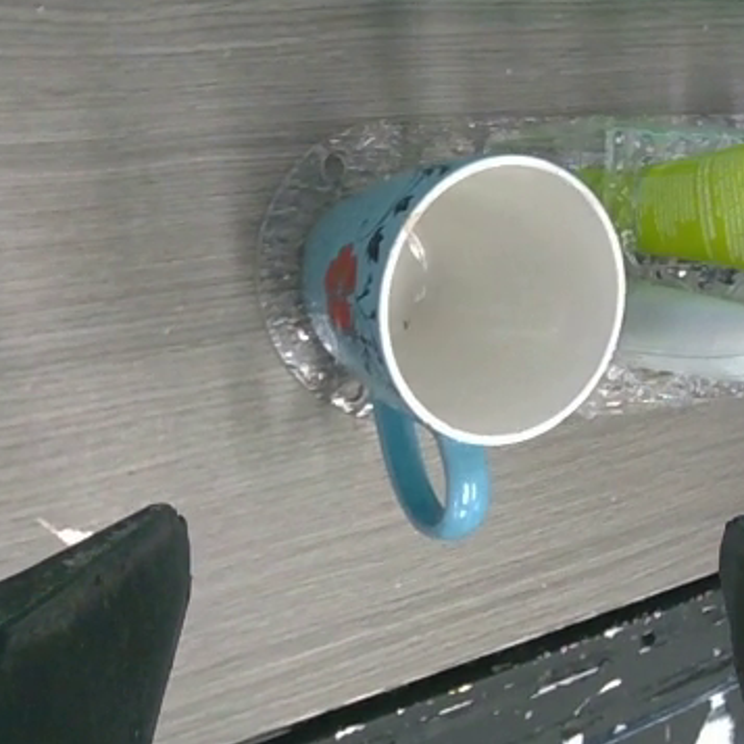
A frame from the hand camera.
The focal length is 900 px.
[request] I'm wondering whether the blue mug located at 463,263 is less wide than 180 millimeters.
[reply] Yes
